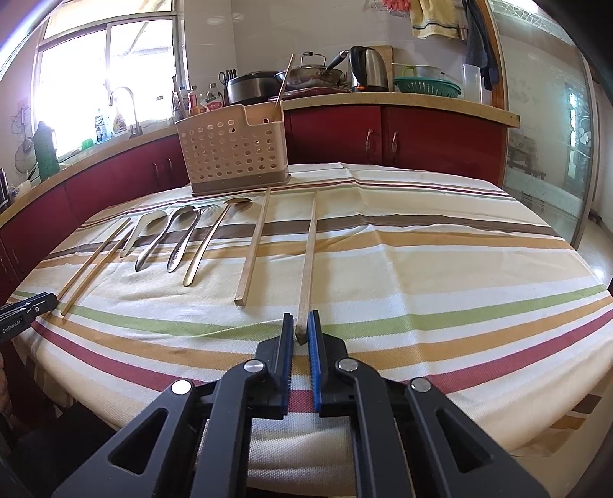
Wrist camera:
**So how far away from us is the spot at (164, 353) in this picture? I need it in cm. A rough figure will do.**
12cm

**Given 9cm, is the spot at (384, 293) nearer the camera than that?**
no

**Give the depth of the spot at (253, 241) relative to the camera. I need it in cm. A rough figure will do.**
22cm

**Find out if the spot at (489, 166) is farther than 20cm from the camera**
yes

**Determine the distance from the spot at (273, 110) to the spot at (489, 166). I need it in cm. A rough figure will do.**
59cm

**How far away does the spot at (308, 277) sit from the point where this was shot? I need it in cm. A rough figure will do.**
17cm

